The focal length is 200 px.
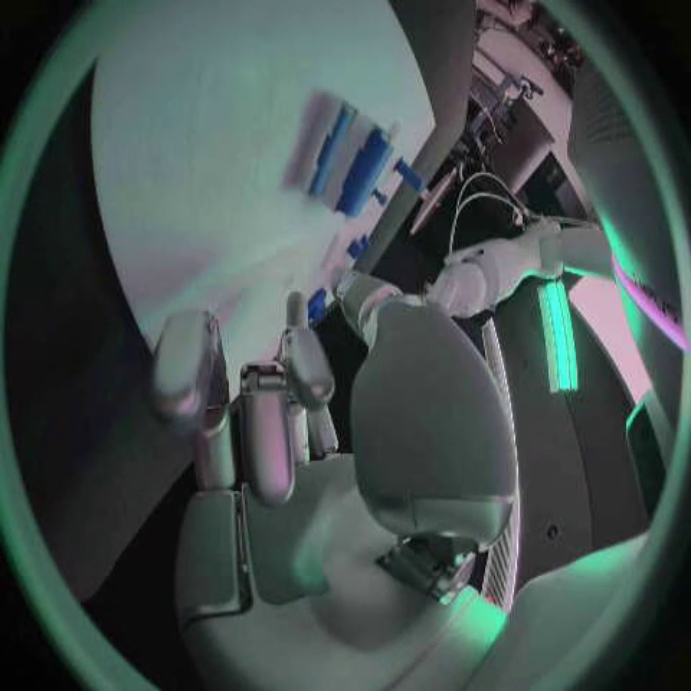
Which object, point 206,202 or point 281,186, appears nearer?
point 206,202

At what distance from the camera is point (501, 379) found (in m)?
2.025

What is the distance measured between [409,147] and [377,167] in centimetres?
16.2

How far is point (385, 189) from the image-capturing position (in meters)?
0.244

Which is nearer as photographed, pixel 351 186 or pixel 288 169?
pixel 288 169

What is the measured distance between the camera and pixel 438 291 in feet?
1.091

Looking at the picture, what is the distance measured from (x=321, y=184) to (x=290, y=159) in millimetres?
28

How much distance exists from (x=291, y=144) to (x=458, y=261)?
1.227 ft

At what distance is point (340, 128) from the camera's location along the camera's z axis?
0.281 feet

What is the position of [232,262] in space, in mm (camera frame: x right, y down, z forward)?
(-72, -44, 113)

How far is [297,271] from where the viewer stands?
210mm

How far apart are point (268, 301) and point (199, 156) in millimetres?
148

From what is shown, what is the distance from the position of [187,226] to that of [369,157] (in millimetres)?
121

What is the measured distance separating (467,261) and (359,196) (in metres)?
0.310

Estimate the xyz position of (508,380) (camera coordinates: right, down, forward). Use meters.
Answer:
(2.167, 0.366, 1.923)

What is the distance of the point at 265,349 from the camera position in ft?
0.936

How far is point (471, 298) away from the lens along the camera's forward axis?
1.020 feet

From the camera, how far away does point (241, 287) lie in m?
0.139

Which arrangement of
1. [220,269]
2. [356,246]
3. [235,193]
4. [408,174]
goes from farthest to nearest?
[356,246] → [408,174] → [220,269] → [235,193]

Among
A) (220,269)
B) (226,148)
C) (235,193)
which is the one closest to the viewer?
(226,148)

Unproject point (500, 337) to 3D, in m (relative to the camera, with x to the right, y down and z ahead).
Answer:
(2.418, -0.093, 2.349)

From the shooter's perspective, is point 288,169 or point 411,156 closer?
point 288,169

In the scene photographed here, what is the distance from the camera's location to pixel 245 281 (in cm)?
14.0
